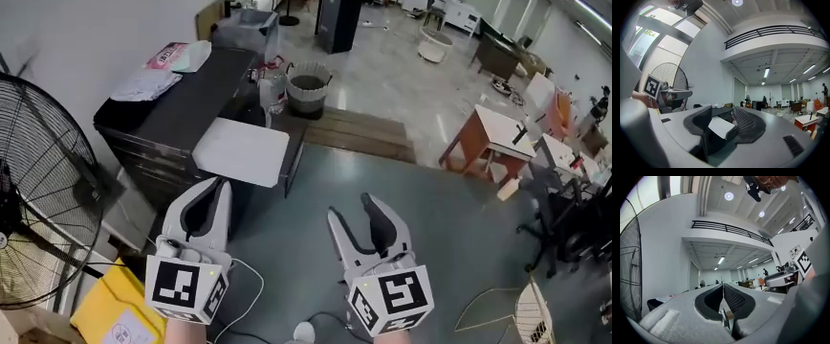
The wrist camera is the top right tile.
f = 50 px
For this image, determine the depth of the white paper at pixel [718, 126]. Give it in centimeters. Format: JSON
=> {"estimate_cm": 40}
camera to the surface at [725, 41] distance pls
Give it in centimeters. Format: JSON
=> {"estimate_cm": 243}
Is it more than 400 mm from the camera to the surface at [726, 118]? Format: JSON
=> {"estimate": true}
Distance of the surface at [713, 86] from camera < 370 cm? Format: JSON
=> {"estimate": true}
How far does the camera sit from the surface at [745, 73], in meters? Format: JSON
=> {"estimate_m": 3.31}
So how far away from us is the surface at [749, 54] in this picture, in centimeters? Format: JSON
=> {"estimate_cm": 137}
